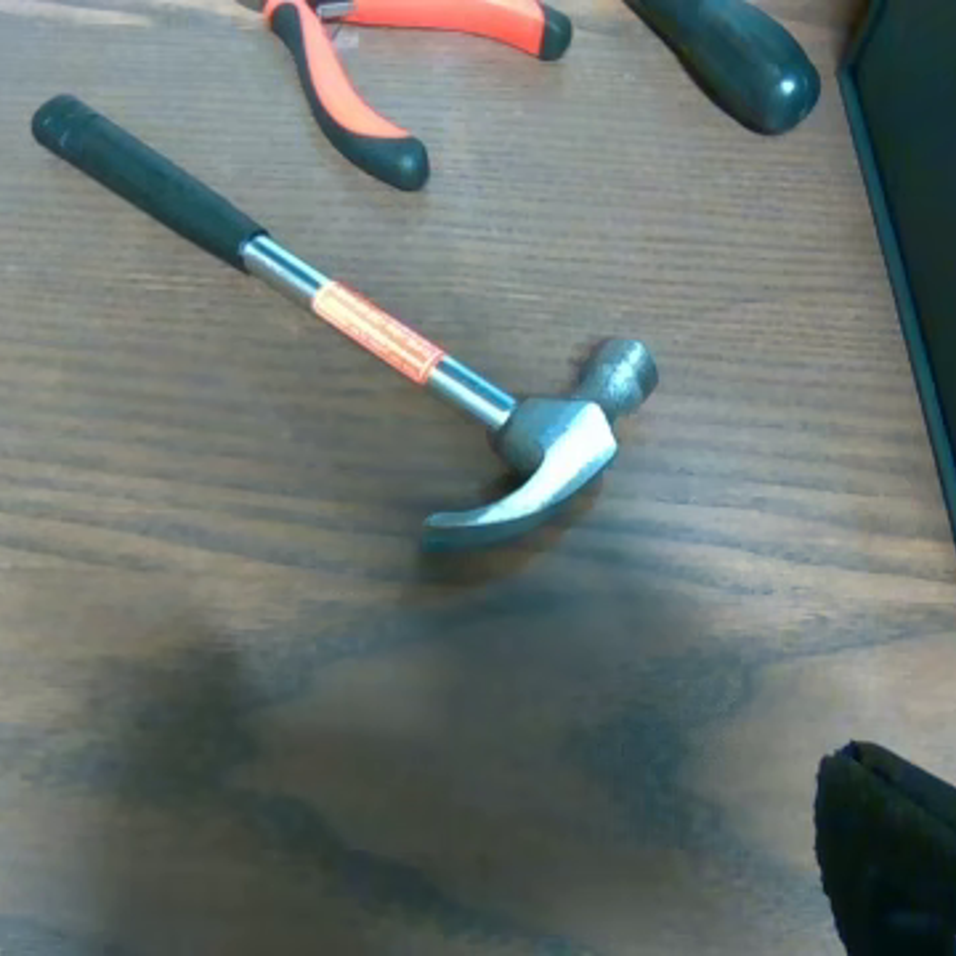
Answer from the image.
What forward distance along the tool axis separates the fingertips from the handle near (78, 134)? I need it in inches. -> 7.1
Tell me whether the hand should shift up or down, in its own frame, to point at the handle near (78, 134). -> up
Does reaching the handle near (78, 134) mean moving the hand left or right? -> left
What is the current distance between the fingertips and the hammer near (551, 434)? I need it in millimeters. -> 102
